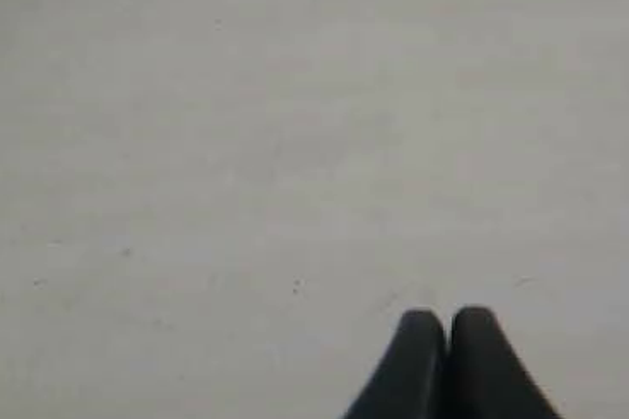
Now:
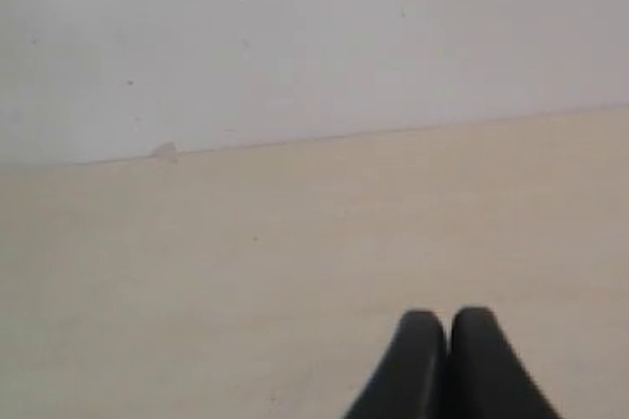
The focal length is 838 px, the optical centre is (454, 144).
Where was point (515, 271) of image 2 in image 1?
[494, 55]
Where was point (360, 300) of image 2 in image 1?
[332, 83]
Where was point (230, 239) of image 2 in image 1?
[193, 22]
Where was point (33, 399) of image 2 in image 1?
out of view
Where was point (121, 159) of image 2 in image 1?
out of view
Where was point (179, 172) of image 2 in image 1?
out of view
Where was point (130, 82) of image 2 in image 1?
out of view
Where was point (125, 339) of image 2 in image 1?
[86, 119]
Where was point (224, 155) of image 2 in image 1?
out of view
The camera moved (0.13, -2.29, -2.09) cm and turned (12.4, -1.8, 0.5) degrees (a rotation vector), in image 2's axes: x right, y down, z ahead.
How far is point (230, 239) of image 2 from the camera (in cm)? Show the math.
Match in image 1: (193, 22)
Lens distortion: small
Corrected for the turn = (193, 22) rotated by (-12.4, 1.8, -0.5) degrees = (223, 207)
Shift in y = 207 - 239 = -32 px
Pixels from centre = 207 - 144 = 63 px
Depth = (focal length × move down - pixels from centre × move ahead) / shift = (838 × (-2.29) - 63 × (-2.09)) / (-32) = (-1919.02 - (-131.67)) / (-32) = -1787.35 / (-32) = 55.9 cm
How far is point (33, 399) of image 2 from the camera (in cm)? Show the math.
Match in image 1: out of view, so can't triangulate
Estimated depth ≈ 42.8 cm
